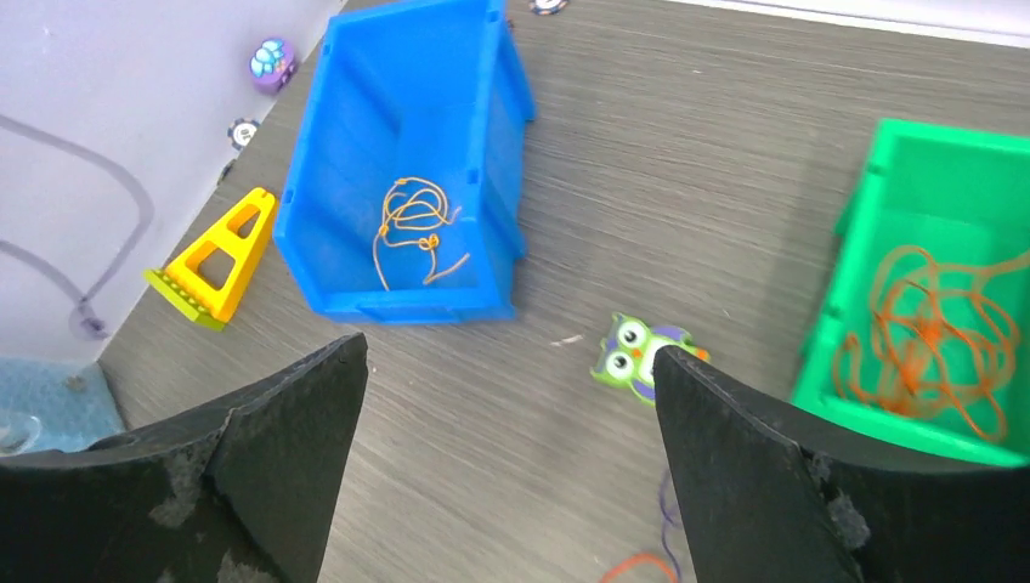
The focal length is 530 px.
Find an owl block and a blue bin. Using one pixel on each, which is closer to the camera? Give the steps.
Owl block: pixel (623, 369), depth ≈ 35.3 cm
Blue bin: pixel (419, 112), depth ≈ 50.6 cm
Compare the depths: 35.3 < 50.6
Closer to the camera: owl block
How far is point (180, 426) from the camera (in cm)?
8.4
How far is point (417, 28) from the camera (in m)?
0.419
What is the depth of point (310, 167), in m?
0.384
